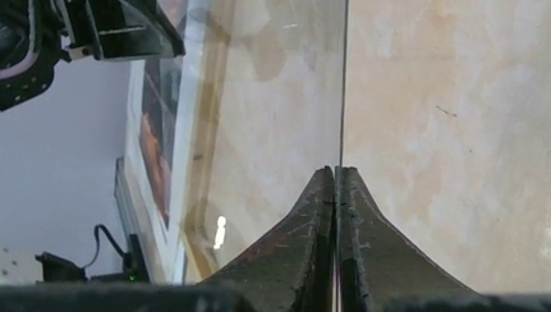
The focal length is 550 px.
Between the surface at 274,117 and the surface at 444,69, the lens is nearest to the surface at 444,69.
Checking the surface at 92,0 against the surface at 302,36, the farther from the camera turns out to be the surface at 92,0.
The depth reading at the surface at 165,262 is 68 cm.
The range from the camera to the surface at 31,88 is 54 cm.
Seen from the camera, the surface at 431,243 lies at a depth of 22 cm.
